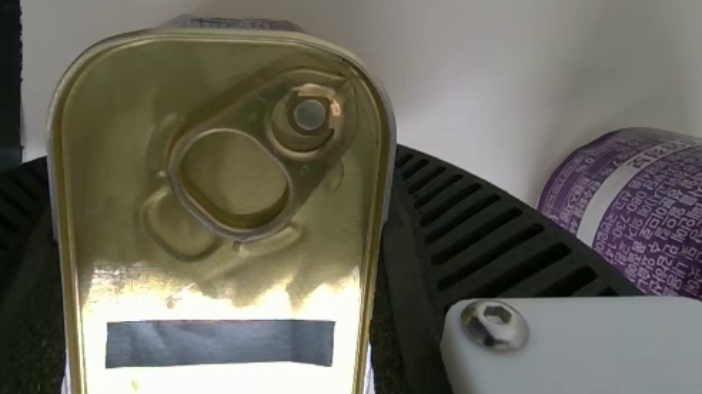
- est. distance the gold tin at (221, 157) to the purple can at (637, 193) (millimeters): 103
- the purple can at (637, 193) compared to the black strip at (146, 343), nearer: black strip
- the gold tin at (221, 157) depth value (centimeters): 8.5
